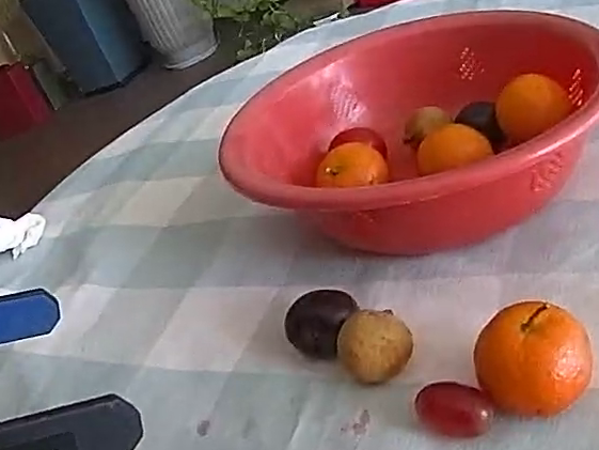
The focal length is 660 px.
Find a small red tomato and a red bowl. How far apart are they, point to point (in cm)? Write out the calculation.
Small red tomato: at (453, 408), depth ≈ 21.1 cm
Red bowl: at (447, 61), depth ≈ 36.0 cm
Difference in the image plane ≈ 18.1 cm
Depth difference = 36.0 − 21.1 = 14.9 cm
Distance = √(difference in the image plane² + depth difference²) = √(18.1² + 14.9²) = 23.4 cm
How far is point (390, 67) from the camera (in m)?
0.367
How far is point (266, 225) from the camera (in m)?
0.352
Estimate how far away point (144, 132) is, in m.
0.520
